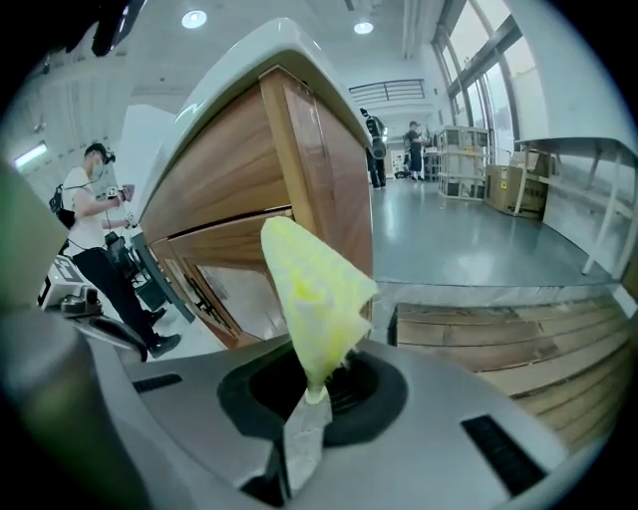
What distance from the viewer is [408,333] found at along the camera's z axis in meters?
0.443

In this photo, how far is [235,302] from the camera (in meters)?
0.212

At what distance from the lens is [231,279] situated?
0.581 ft

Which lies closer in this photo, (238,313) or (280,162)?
(280,162)

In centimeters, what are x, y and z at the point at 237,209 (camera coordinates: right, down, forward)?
(-5.6, -3.3, 9.4)

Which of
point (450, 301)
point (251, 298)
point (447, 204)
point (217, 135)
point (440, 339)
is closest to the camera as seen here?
point (217, 135)

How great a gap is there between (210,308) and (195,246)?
0.168m

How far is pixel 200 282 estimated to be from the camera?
0.222m

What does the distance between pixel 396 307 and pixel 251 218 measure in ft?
2.063

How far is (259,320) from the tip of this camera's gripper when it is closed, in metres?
0.135

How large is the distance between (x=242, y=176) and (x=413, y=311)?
0.647m

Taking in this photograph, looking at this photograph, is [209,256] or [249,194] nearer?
[249,194]

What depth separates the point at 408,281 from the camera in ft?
1.756

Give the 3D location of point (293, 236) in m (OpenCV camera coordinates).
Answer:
(-0.016, -0.013, 0.093)

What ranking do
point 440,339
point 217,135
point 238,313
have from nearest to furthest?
point 217,135, point 238,313, point 440,339

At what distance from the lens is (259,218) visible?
0.091 metres

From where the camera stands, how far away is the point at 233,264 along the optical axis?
0.457 ft

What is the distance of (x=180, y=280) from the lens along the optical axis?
326 millimetres

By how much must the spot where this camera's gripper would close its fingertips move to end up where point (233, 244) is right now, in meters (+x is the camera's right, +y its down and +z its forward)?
(-0.066, -0.064, 0.012)

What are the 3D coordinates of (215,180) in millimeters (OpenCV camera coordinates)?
(-72, -54, 86)

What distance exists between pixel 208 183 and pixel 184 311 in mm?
1317

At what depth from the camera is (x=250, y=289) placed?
0.168 m

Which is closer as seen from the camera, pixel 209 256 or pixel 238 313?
pixel 209 256

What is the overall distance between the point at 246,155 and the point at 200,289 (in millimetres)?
267

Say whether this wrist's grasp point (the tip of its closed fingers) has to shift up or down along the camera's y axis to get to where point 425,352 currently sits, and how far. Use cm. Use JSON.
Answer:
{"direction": "down", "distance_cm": 24.6}

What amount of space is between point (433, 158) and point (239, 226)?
14.340 feet

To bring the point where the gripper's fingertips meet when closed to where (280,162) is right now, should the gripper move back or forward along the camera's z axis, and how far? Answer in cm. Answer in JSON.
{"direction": "back", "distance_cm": 3.9}
